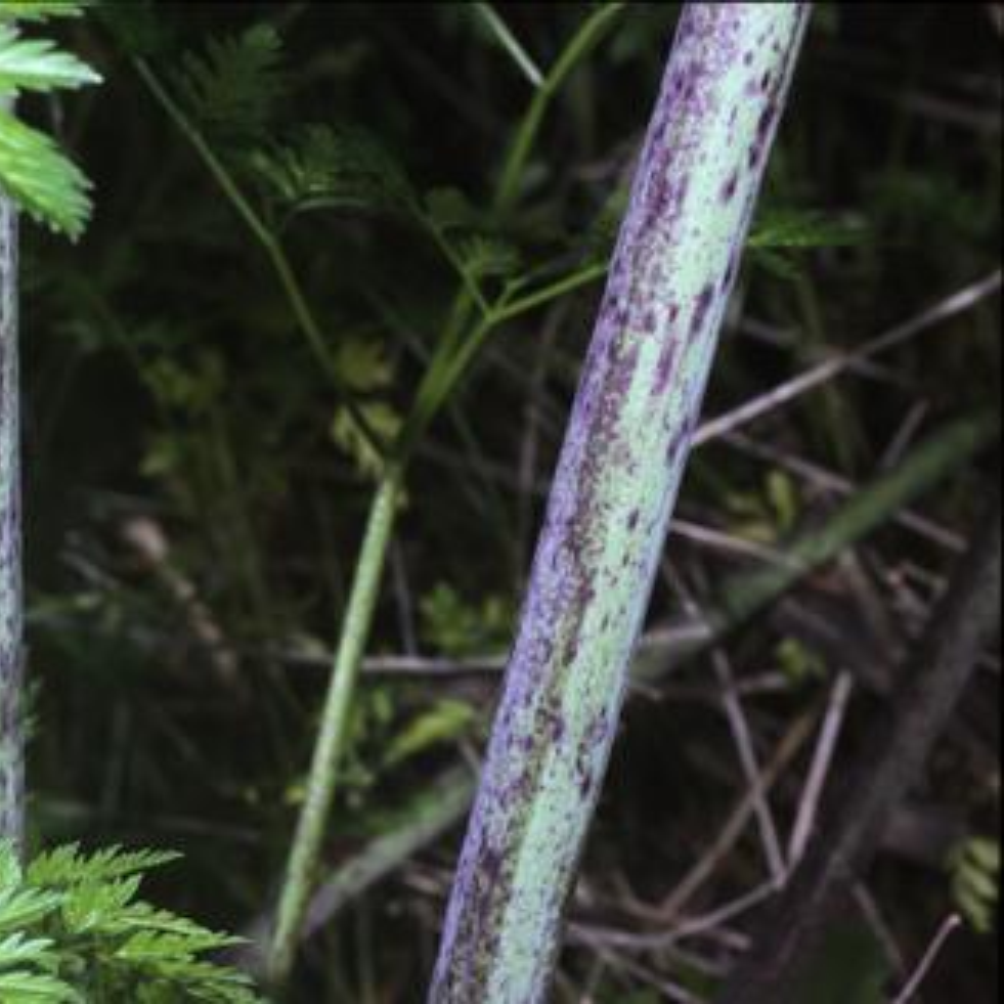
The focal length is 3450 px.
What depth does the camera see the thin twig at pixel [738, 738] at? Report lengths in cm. roughly 87.2 centimeters
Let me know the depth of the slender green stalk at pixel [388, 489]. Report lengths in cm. roughly 63.0 centimeters
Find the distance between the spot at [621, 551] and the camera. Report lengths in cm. roughly 48.5 centimeters
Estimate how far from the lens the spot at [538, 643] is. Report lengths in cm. roughly 49.6 centimeters
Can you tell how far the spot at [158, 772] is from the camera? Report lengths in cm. roughly 93.8 centimeters
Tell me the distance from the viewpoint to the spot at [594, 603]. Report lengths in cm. roughly 49.0 centimeters
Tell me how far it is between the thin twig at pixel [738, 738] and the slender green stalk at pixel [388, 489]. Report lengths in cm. roughly 26.9 centimeters
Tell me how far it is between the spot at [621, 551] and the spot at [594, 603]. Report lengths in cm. roughly 0.9 centimeters
